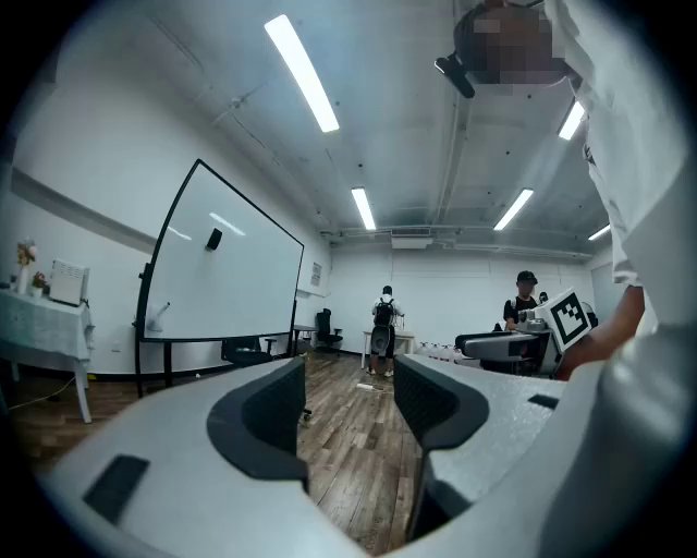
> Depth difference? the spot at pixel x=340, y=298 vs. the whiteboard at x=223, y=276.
That's about 3.75 meters.
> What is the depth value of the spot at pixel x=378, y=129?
I'd estimate 1.79 meters.
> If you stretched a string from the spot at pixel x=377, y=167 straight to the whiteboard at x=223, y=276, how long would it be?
It's about 2.77 meters.
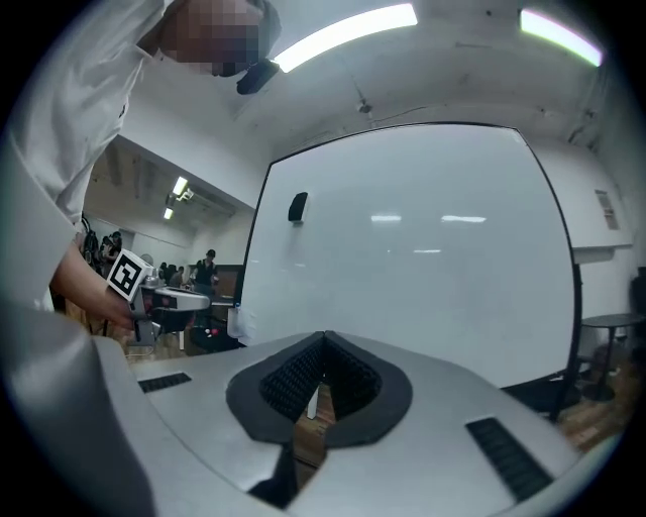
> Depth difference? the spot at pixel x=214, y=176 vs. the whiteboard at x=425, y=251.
That's about 1.27 meters.
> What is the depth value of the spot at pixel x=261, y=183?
I'd estimate 2.19 meters.
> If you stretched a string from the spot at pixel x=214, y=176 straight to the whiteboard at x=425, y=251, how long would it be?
It's about 2.29 meters.
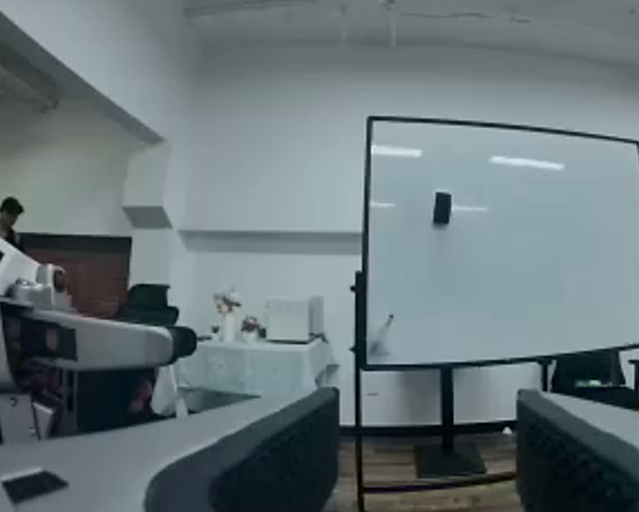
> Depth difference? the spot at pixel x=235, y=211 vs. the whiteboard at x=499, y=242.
That's about 1.58 meters.
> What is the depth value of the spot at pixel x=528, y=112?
I'd estimate 2.22 meters.
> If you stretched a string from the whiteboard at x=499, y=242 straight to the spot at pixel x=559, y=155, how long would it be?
It's about 0.47 meters.
